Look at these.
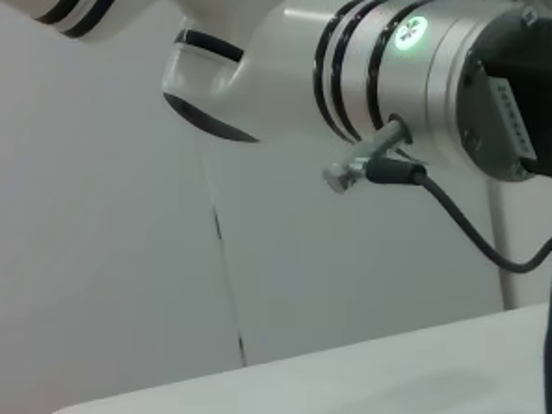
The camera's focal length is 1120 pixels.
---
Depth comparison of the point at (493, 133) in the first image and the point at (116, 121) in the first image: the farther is the point at (116, 121) in the first image.
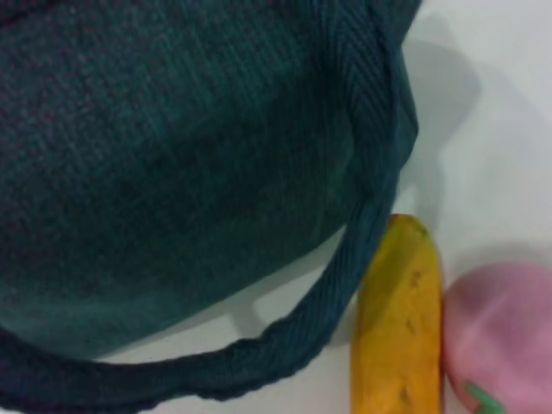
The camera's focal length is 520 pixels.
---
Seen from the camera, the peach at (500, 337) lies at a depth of 20cm.
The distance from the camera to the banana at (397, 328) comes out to 22cm.
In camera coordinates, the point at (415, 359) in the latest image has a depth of 21cm.
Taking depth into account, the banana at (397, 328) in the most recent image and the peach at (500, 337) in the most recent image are 4cm apart.
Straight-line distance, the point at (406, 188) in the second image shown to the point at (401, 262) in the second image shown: 5cm.
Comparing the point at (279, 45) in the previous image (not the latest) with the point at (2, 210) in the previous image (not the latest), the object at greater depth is the point at (2, 210) in the previous image (not the latest).
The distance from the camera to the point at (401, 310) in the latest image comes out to 22cm.
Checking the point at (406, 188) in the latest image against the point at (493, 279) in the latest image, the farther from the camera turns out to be the point at (406, 188) in the latest image.
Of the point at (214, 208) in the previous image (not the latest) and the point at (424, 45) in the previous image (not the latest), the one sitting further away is the point at (214, 208) in the previous image (not the latest).
